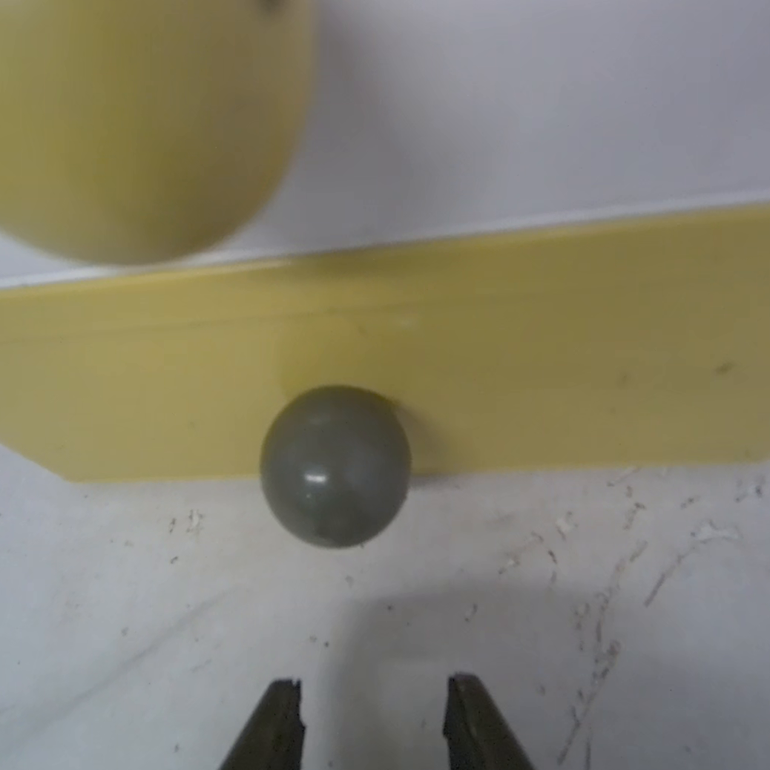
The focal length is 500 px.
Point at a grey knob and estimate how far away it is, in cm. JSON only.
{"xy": [335, 460], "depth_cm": 8.5}
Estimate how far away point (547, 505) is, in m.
0.122
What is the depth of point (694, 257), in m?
0.065
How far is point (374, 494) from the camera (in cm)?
8.5
